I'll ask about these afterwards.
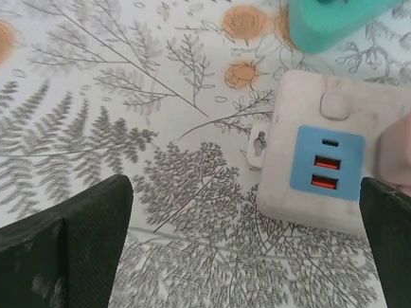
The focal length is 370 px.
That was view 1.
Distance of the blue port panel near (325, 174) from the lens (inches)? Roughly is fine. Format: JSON {"estimate_in": 7}
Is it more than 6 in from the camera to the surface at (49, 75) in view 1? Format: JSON {"estimate": true}
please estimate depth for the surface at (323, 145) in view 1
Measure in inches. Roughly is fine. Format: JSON {"estimate_in": 7}
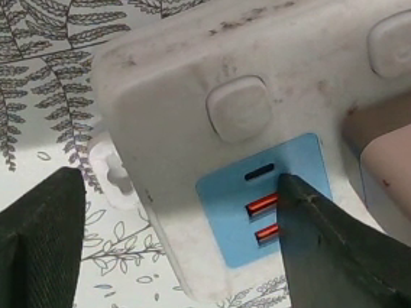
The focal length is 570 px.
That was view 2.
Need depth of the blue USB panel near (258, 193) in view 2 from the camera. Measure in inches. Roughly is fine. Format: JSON {"estimate_in": 6}
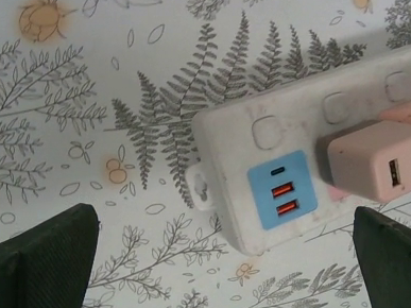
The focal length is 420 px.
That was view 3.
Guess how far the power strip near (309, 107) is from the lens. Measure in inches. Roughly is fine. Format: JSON {"estimate_in": 8}
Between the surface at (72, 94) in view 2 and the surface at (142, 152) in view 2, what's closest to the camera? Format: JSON {"estimate": "surface at (142, 152) in view 2"}
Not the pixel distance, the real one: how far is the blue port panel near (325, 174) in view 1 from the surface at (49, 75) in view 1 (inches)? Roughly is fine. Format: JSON {"estimate_in": 7}
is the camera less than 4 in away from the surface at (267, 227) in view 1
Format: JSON {"estimate": false}
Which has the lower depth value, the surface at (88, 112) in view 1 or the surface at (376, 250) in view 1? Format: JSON {"estimate": "surface at (376, 250) in view 1"}
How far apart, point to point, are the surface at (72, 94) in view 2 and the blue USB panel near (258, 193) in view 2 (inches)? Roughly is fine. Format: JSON {"estimate_in": 2}
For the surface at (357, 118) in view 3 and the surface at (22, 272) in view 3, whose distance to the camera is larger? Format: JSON {"estimate": "surface at (357, 118) in view 3"}
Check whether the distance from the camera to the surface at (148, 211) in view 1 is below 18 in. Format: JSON {"estimate": true}
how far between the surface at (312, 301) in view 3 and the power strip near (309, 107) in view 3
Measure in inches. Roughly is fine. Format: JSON {"estimate_in": 5}
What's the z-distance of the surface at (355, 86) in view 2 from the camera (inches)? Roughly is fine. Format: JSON {"estimate_in": 5}
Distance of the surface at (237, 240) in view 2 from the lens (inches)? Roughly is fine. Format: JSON {"estimate_in": 6}
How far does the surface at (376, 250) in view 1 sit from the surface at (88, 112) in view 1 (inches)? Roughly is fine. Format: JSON {"estimate_in": 7}
